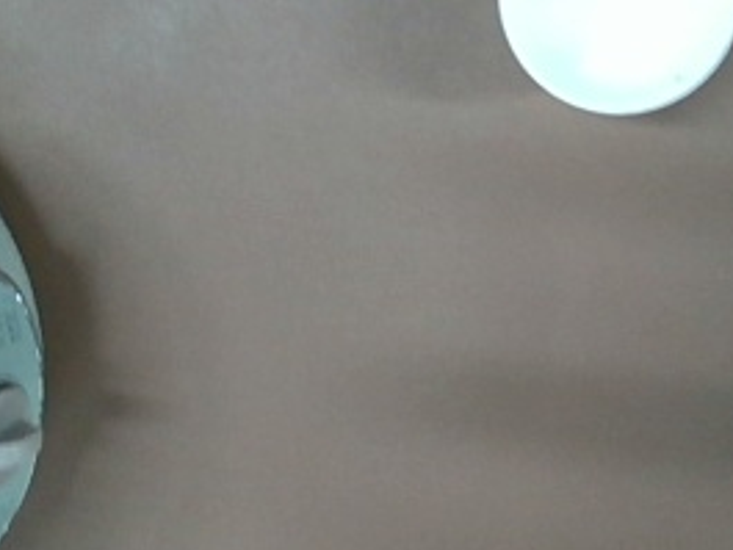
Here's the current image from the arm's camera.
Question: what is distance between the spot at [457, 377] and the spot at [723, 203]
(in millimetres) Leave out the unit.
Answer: 131

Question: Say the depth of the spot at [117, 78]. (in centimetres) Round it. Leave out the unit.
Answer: 45

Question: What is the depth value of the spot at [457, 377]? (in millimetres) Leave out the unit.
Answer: 457

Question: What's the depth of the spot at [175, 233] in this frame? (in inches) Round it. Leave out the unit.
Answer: 18

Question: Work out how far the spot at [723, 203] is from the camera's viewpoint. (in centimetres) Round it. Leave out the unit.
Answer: 43

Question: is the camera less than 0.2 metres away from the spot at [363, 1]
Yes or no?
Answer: No.

